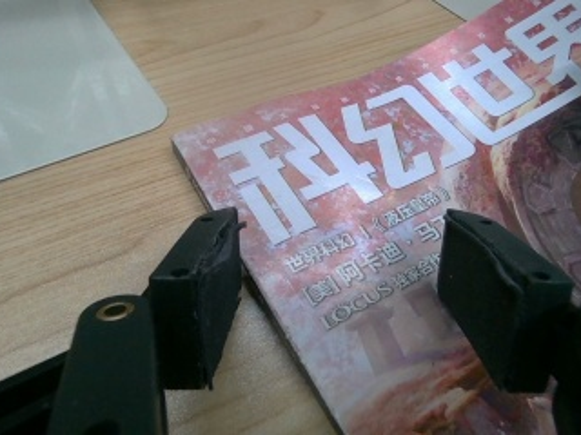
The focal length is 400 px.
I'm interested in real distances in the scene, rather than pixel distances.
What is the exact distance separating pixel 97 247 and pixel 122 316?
5.4cm

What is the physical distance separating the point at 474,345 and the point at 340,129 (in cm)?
8.5

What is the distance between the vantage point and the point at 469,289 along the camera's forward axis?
80mm

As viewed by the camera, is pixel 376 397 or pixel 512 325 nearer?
pixel 512 325

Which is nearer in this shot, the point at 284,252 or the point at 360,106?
the point at 284,252

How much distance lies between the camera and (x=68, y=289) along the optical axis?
10.3 centimetres

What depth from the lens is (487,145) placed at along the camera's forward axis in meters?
0.138

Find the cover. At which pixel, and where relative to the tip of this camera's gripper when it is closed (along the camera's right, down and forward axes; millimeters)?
(427, 171), offset (32, -23, 17)

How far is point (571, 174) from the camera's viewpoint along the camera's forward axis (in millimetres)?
131

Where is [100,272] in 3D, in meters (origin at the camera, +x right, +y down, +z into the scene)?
(-0.051, 0.015, 0.106)

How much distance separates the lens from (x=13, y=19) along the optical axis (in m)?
0.167

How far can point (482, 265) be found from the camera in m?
0.077

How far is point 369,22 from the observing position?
197 millimetres

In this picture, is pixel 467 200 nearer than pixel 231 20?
Yes

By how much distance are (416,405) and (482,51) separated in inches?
5.53

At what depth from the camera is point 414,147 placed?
5.35 inches

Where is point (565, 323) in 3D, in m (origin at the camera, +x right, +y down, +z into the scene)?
(0.047, 0.018, 0.065)

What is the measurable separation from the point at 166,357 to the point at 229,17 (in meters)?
0.169
